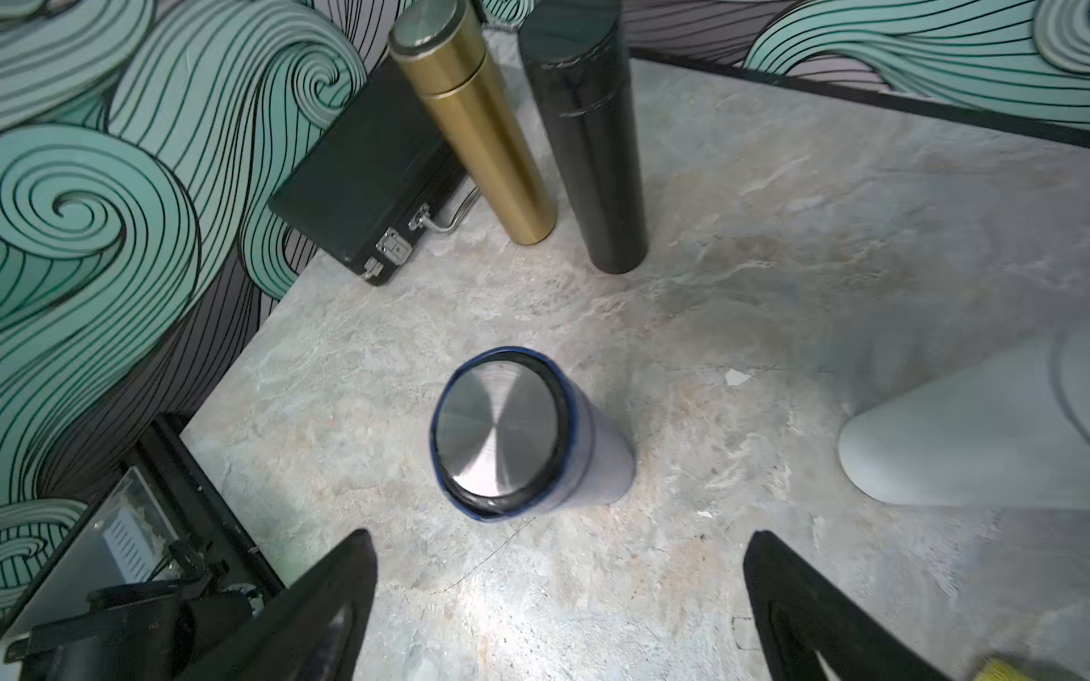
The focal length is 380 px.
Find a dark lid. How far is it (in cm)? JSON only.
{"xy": [573, 48], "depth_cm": 21.0}
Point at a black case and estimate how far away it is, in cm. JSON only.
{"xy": [380, 166], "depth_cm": 47.3}
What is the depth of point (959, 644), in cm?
25.2
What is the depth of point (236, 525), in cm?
43.5
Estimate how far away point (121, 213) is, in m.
0.42
